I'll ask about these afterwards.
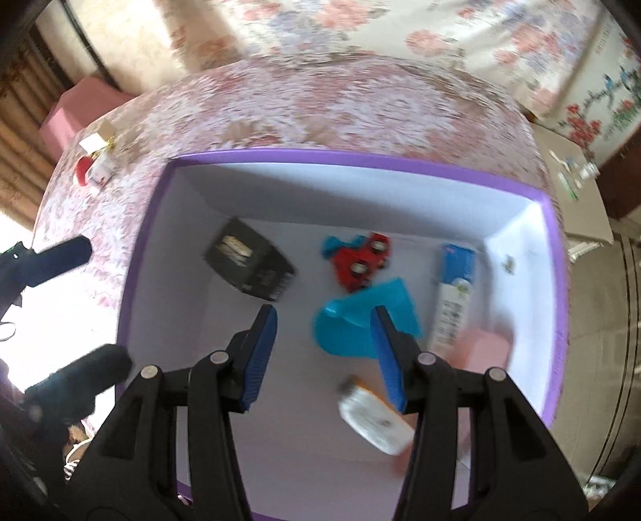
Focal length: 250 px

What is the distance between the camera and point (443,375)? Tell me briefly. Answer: 0.066 m or so.
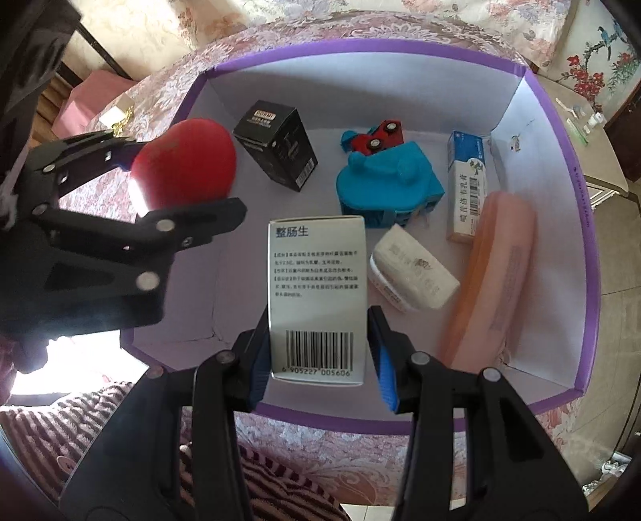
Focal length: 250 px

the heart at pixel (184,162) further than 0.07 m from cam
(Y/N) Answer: Y
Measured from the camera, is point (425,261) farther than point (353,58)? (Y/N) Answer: N
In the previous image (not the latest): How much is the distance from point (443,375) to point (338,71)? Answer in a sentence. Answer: I get 0.446 m.
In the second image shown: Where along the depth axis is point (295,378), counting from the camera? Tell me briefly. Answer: 0.092 m from the camera.
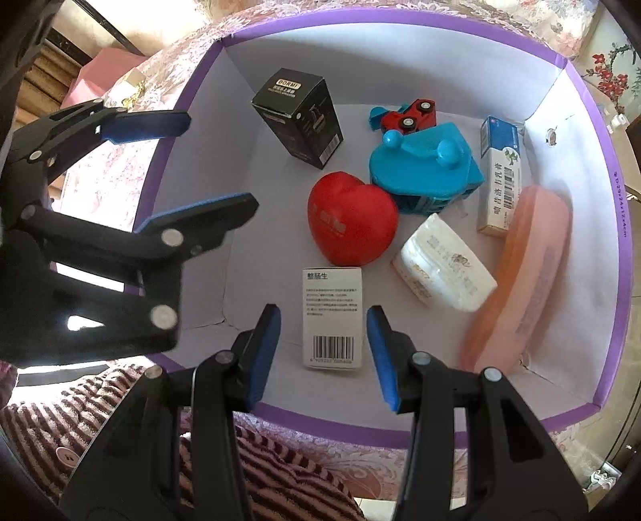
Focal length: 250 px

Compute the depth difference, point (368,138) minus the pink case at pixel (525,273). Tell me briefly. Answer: Approximately 0.086 m.
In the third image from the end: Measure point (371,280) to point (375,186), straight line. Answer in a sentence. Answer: I get 0.093 m.
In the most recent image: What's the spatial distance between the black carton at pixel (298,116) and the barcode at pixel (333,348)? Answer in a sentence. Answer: I'd say 0.150 m.
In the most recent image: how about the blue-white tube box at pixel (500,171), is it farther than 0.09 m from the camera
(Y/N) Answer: Y
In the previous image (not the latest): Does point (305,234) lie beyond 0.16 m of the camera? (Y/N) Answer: N
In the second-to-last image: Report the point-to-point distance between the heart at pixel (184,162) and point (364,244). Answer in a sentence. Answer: They're about 0.089 m apart.
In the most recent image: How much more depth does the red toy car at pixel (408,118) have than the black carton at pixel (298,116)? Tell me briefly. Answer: 0.029 m behind.
